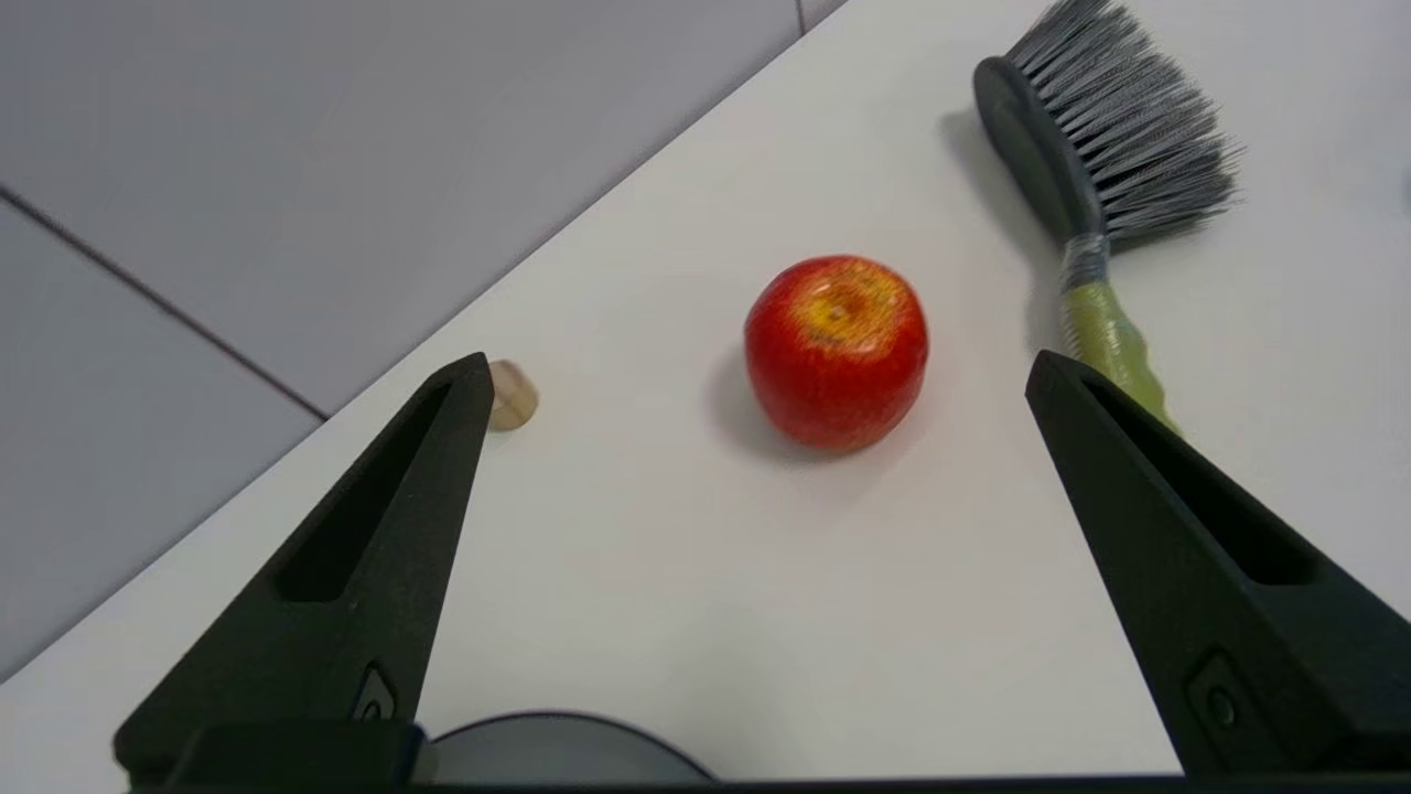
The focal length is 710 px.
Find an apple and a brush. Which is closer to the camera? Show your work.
Apple: at (836, 351), depth: about 27.8 cm
Brush: at (1086, 208), depth: about 31.8 cm
Compare the depths: 27.8 < 31.8
Closer: apple
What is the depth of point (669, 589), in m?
0.316
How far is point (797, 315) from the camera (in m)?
0.285
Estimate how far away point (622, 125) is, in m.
0.452
